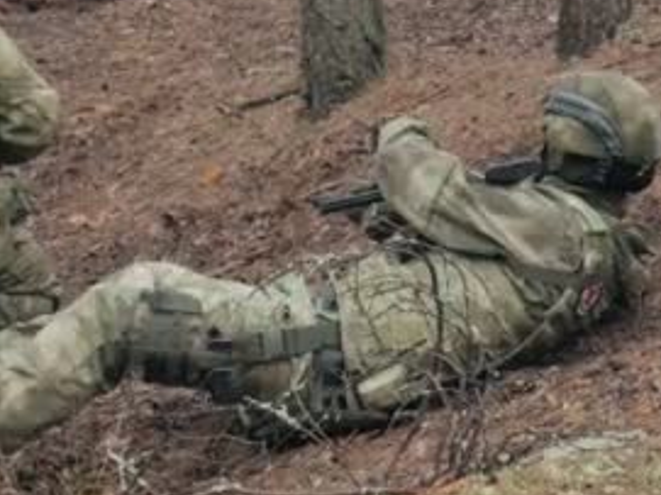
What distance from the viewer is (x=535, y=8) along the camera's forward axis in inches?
479

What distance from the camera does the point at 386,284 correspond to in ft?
17.8

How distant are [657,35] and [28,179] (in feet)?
12.0

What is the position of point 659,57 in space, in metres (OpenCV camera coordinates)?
(1.53, -0.89, 8.40)

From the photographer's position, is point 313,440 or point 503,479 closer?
point 503,479

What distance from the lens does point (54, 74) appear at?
11.7 meters

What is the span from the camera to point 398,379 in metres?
5.33

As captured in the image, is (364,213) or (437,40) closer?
(364,213)

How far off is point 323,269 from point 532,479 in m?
1.91

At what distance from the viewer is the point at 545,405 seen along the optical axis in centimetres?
510

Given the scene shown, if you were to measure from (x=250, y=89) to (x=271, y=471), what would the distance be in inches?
219

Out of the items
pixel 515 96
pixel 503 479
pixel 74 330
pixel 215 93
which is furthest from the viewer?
pixel 215 93

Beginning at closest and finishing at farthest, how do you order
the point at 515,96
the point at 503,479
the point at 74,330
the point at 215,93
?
the point at 503,479 < the point at 74,330 < the point at 515,96 < the point at 215,93

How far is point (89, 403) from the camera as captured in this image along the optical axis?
555cm

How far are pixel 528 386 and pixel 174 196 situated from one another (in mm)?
4047

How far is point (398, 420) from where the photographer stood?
537 cm

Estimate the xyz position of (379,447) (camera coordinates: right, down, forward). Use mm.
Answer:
(139, 573, 5188)

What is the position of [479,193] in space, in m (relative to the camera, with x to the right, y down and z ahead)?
(0.46, -0.17, 5.57)

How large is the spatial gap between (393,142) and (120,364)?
1152 mm

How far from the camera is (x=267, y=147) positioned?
30.4 ft

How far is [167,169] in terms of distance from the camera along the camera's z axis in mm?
9631

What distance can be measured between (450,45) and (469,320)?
222 inches

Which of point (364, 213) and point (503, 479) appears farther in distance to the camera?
point (364, 213)
